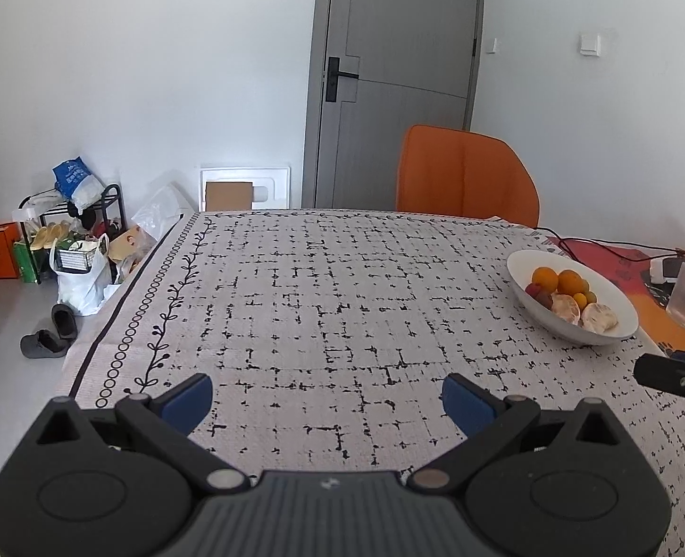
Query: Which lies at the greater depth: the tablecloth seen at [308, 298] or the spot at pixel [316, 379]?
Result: The tablecloth seen at [308, 298] is the farther one.
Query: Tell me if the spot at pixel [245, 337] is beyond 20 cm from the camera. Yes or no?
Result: Yes.
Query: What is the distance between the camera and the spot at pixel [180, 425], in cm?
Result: Somewhere near 10.1 cm.
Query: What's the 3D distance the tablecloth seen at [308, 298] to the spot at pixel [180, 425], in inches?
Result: It comes to 10.4 in.
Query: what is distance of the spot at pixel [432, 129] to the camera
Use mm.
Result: Somewhere near 864 mm.
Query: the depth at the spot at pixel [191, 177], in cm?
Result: It's 165.2 cm away.
